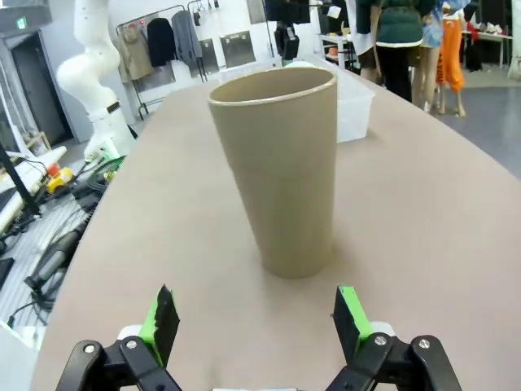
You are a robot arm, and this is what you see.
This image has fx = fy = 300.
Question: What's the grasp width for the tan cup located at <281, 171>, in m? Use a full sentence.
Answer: The width of the tan cup located at <281, 171> is 0.071 metres.

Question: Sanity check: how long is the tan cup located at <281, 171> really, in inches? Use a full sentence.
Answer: Based on the photo, the length of the tan cup located at <281, 171> is estimated at 6.7 inches.

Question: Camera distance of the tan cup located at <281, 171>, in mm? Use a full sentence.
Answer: In camera coordinates, the tan cup located at <281, 171> has a depth of 178 millimetres.

